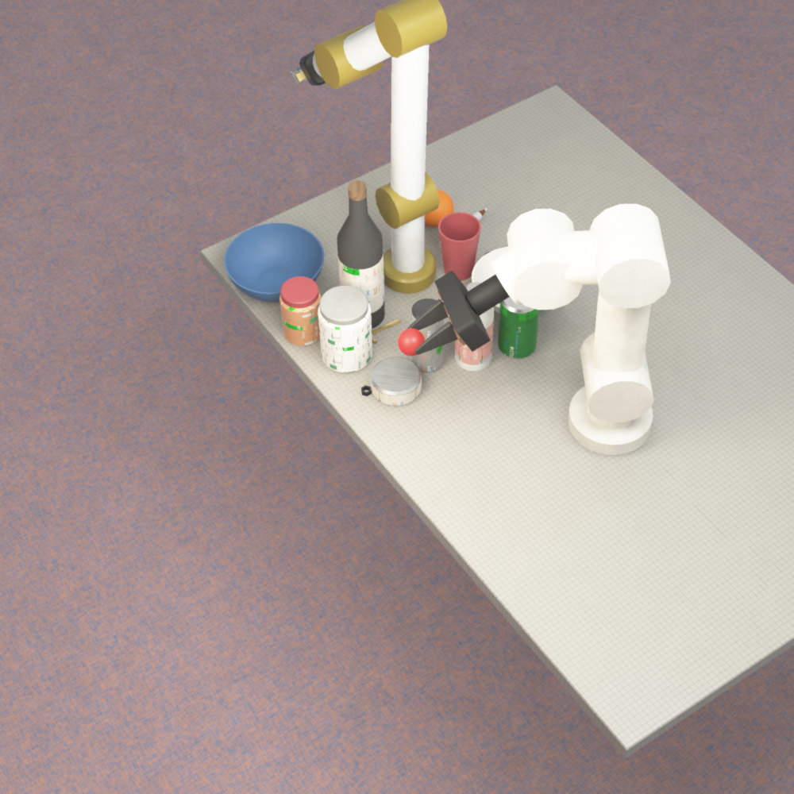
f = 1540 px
**Question:** what's the real distance the hex key at (383, 328) to the bowl at (272, 259)
**Answer:** 26cm

**Question:** What's the z-distance of the can at (517, 329) from the camera?
**Answer:** 257cm

**Question:** Tell me the distance from the viewpoint to the hex key at (383, 328).
**Answer:** 267cm

**Question:** If I'm looking through this camera, how far away is the bowl at (272, 259)?
**Answer:** 278cm

**Question:** which is nearer, point (428, 780) or point (684, 34)
**Answer:** point (428, 780)

